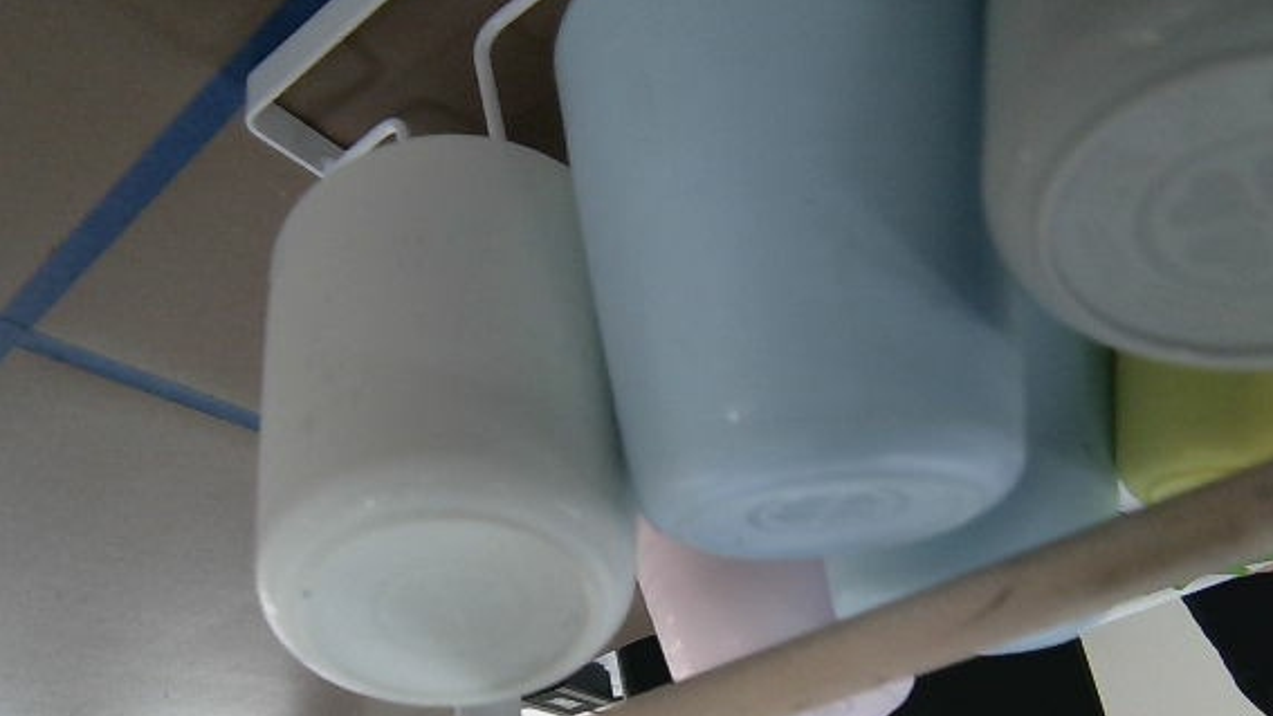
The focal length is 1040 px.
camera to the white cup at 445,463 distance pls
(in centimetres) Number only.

14.1

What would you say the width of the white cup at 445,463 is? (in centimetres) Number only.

5.3

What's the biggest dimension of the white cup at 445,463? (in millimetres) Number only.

95

